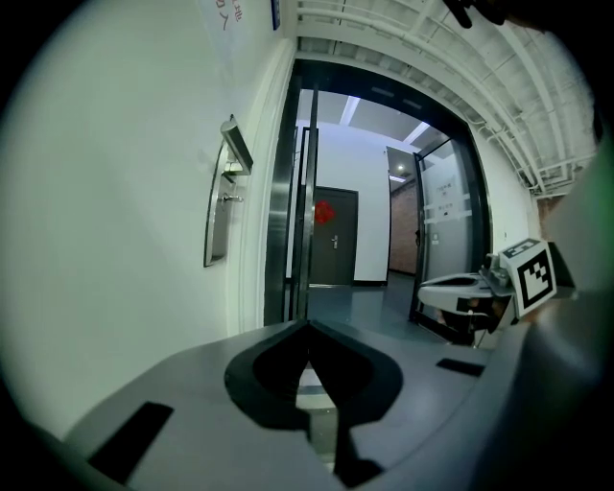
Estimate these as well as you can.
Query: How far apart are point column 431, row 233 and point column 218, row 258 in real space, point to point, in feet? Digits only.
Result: 6.6
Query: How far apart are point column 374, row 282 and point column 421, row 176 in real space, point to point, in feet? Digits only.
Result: 8.3
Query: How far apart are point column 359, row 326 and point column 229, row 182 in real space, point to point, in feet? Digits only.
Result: 5.9
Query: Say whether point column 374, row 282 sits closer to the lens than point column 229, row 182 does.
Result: No
